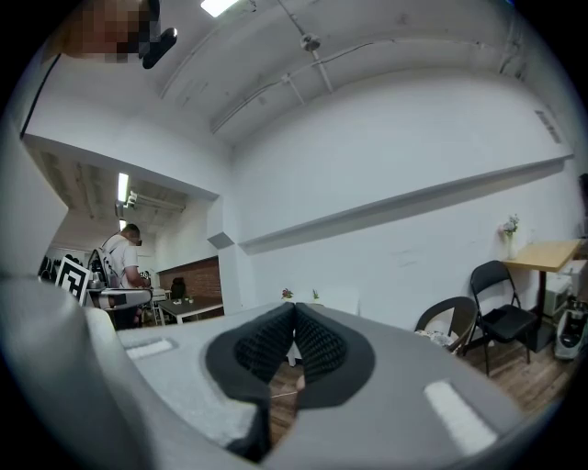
Next, the distance between the surface at (209,185) and the surface at (292,179). Answer in m. Roughly is fine. Format: JSON
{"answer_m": 1.1}
Compare the surface at (292,179) with the surface at (209,185): which one is closer to the camera? Format: JSON
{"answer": "surface at (292,179)"}
Depth of the surface at (187,303) from the viewer in m? Roughly is fine. Format: JSON
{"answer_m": 1.7}
Of the surface at (219,252) and the surface at (354,294), which has the smaller depth? Format: JSON
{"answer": "surface at (354,294)"}
If I drew a straight line from the surface at (219,252) to the surface at (312,207), how long would it be in m? Roughly is fine. Format: JSON
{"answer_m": 1.5}
What is the Euclidean distance between the surface at (354,294) and the surface at (286,218) in m? Roughly is fine. Format: JSON
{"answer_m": 1.0}
